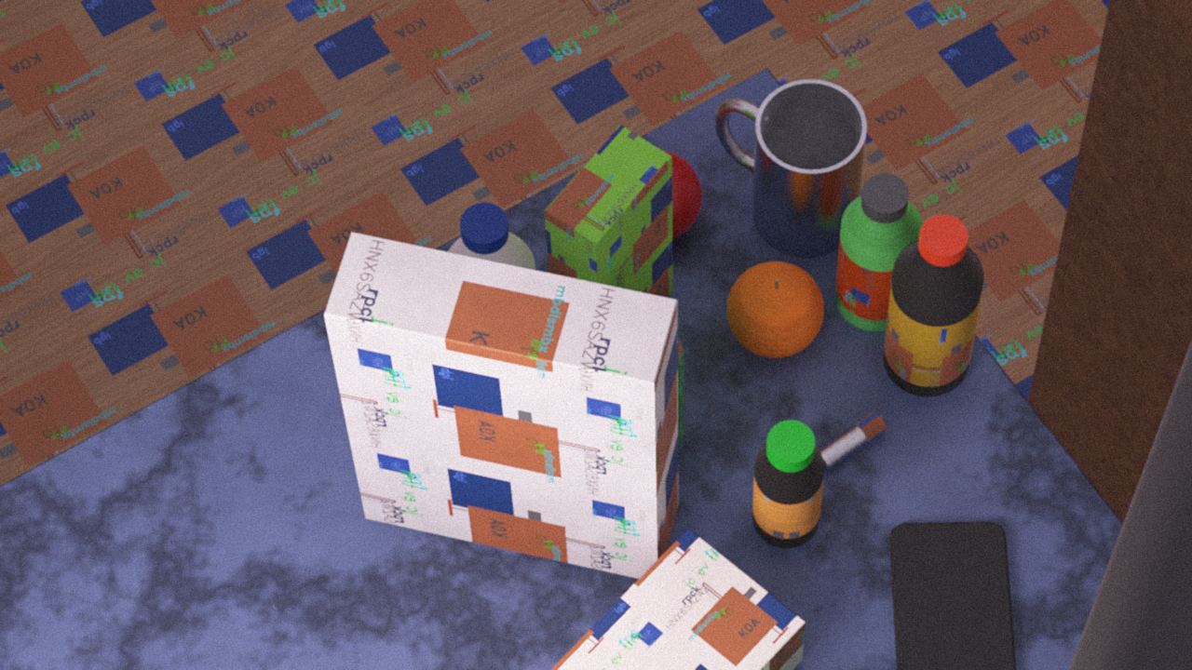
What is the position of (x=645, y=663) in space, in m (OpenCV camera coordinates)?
(0.031, 0.204, 2.001)

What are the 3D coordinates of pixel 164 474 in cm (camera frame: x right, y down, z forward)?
(-28.6, 9.2, 214.0)

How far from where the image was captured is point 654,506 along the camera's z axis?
199.3 centimetres

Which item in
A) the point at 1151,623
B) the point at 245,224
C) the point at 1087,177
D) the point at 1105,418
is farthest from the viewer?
the point at 245,224

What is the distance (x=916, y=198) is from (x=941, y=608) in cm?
127.5

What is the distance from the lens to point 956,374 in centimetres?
213.8

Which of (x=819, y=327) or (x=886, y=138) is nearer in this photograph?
(x=819, y=327)

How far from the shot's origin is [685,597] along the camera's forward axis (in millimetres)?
2021

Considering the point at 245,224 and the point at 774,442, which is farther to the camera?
the point at 245,224

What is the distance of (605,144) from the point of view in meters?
2.05

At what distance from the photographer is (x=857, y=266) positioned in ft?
6.93

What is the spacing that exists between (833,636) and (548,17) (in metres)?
1.46

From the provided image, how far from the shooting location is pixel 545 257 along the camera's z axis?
2212 millimetres

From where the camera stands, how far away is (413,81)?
3386mm

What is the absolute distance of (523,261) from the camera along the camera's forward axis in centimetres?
204.2

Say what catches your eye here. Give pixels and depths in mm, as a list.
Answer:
- bottle [933,310]: 2052 mm
- box [508,404]: 1919 mm

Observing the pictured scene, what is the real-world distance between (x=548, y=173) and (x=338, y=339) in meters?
1.44

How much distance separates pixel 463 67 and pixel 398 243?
1513 mm
